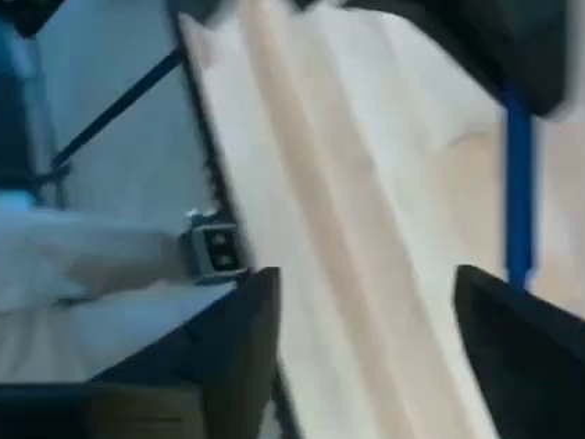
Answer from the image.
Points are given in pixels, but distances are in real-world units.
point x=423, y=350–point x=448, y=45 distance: 225 millimeters
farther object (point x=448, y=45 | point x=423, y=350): Point x=423, y=350
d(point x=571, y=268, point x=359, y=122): 181 millimeters
